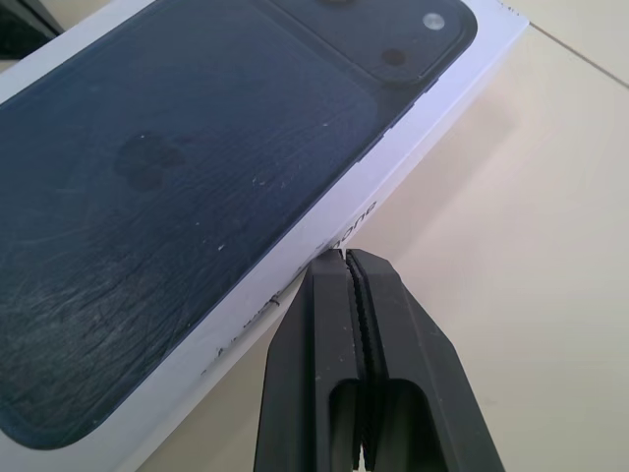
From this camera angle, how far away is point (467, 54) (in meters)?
0.110

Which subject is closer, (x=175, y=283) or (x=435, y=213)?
(x=175, y=283)

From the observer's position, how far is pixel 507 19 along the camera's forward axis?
0.115m

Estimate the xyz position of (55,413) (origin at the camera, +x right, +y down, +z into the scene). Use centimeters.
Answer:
(-5.0, 3.5, 7.5)

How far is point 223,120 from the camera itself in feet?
0.326

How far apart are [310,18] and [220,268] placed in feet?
0.255

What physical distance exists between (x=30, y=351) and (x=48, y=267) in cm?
1.8

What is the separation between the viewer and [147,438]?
7.5cm

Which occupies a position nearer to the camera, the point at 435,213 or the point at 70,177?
the point at 70,177

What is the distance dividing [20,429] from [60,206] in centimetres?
4.7

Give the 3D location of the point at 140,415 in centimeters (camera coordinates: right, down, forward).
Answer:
(-3.3, 3.5, 7.6)

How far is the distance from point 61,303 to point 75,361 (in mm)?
13

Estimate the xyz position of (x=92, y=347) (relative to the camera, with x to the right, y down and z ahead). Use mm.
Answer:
(-45, 23, 79)

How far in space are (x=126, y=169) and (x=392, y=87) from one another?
0.072m

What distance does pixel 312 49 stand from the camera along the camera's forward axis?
0.353 feet

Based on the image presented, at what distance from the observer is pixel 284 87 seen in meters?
0.103

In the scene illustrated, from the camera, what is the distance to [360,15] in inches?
4.47

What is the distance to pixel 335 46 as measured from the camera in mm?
108

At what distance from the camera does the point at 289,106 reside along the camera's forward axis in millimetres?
101

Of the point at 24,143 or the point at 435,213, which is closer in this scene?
the point at 24,143
